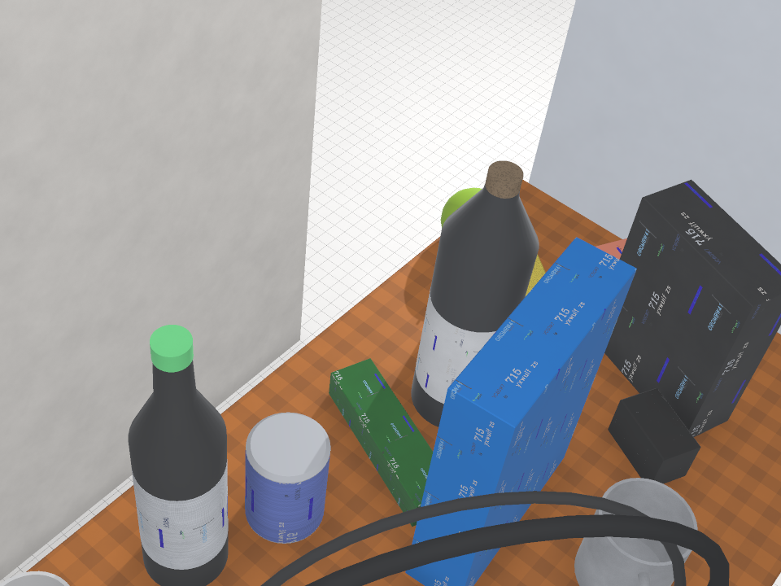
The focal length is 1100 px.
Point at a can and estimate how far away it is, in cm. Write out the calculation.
Pixel: (286, 477)
Edges: (245, 477), (327, 479)
Size in pixels = sqrt((327 - 245)^2 + (479 - 477)^2) = 82 px
Real size: about 7.2 cm
Depth = focal length * real size / size in pixels = 1100 * 7.2 / 82 = 96.6 cm
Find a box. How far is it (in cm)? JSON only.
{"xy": [521, 402], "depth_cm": 80.1}
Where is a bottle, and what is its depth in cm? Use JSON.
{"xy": [473, 283], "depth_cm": 96.4}
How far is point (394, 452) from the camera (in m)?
1.053
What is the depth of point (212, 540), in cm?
93.3
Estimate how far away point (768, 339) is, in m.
1.062
